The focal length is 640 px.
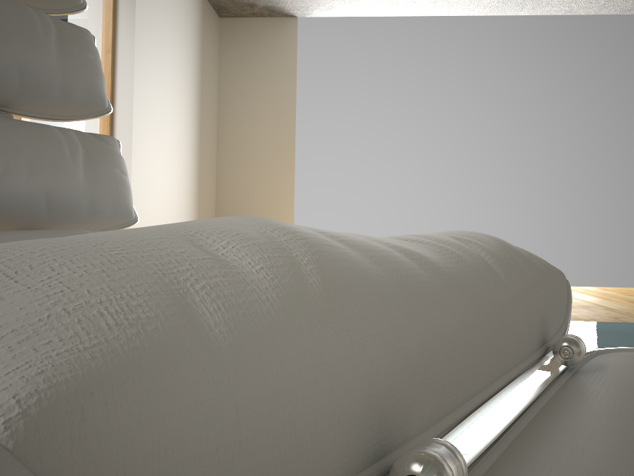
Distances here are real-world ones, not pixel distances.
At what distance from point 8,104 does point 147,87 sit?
11.7 ft

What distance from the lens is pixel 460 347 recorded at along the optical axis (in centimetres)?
29

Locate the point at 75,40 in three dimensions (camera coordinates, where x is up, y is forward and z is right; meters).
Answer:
(0.25, 0.81, -0.30)

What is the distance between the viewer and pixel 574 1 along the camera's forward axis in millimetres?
5407

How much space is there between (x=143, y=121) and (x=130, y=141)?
0.77ft

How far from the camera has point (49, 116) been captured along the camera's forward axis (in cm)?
82

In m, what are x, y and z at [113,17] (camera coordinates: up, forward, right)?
(1.34, 3.91, -1.24)

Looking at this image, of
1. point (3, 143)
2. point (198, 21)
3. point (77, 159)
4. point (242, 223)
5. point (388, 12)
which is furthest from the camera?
point (388, 12)

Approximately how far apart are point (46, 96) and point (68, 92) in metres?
0.03

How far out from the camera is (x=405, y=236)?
15.0 inches

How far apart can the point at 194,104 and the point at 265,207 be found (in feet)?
3.97

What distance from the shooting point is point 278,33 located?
597cm

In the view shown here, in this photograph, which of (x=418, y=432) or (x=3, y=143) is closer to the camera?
(x=418, y=432)

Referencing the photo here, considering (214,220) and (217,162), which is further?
(217,162)

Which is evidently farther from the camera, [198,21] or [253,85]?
[253,85]

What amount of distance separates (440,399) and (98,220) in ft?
2.04

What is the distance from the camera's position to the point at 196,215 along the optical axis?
212 inches

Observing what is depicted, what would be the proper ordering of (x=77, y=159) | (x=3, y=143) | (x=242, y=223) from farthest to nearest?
(x=77, y=159) > (x=3, y=143) > (x=242, y=223)

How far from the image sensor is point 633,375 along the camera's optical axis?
44cm

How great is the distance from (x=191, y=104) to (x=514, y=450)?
5147 mm

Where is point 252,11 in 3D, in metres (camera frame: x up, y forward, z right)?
(2.07, 5.84, -0.59)

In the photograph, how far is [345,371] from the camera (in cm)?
20

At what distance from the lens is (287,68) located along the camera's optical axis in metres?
5.96
